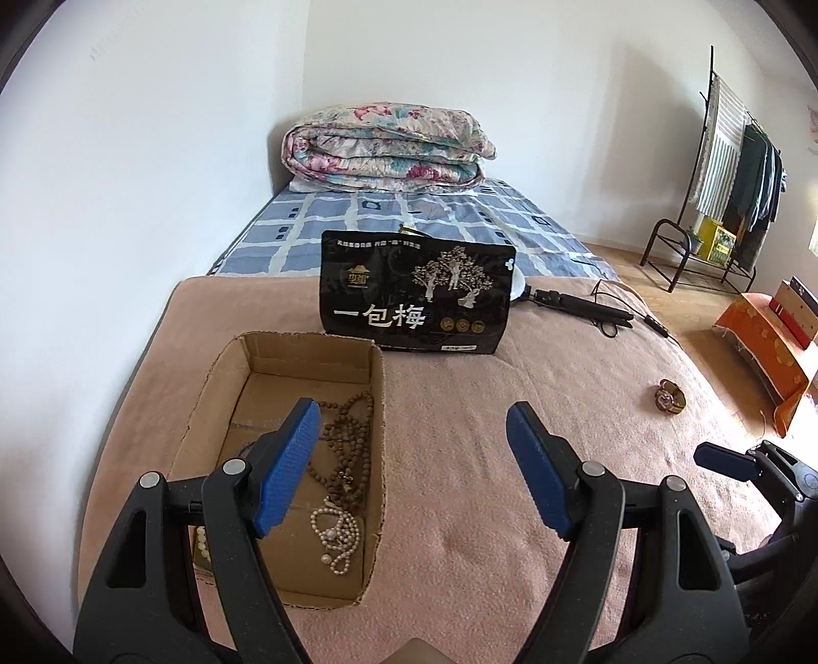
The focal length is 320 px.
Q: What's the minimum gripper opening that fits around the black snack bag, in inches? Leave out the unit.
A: 5.8
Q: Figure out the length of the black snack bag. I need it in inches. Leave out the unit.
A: 9.3
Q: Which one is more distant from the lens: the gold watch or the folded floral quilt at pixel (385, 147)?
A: folded floral quilt
